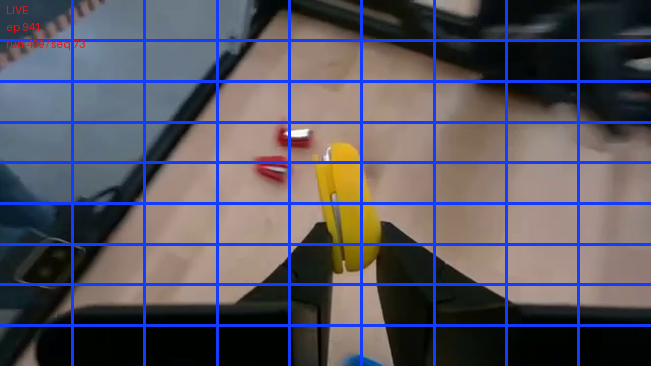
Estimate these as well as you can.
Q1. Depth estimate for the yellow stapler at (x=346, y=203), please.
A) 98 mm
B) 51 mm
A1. A)

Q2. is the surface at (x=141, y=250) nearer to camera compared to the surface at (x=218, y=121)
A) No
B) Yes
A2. B)

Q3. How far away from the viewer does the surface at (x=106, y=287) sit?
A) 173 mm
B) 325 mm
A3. B)

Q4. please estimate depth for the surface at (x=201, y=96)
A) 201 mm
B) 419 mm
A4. B)

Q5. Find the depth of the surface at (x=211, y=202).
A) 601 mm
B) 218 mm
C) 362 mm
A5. C)

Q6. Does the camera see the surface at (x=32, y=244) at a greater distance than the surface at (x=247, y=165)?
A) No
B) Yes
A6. A)

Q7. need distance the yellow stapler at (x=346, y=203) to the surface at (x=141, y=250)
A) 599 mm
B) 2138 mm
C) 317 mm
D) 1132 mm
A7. C)

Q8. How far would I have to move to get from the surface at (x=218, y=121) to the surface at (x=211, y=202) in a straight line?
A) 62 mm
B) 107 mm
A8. B)

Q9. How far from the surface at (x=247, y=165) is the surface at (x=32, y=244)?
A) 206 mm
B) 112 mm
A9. A)

